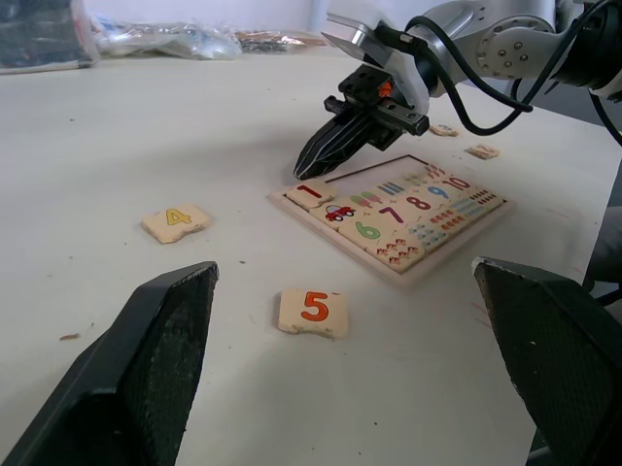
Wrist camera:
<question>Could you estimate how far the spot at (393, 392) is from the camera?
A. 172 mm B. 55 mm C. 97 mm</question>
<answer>A</answer>
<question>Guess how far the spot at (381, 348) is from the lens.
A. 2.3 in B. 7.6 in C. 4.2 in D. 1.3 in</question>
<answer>B</answer>
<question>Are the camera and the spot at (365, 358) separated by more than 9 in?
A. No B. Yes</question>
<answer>A</answer>
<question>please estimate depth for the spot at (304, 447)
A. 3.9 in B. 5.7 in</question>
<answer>B</answer>
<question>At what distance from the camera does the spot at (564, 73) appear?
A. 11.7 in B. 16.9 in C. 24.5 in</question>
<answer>A</answer>
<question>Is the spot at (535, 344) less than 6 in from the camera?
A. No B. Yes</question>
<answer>B</answer>
